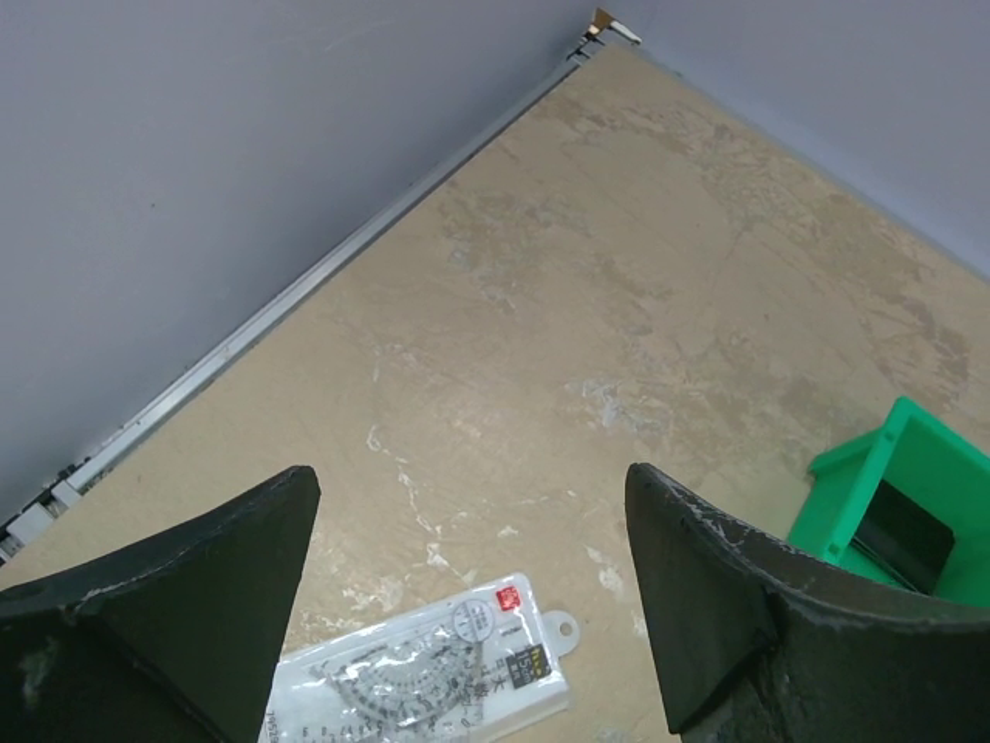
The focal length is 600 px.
Prompt: The green bin at [913, 452]: still ahead of the fingertips after they advance 110 mm in the direction they face?
Response: Yep.

Prompt: Tell me whether the green bin at [913, 452] sits left of the fingers.
Response: Nope.

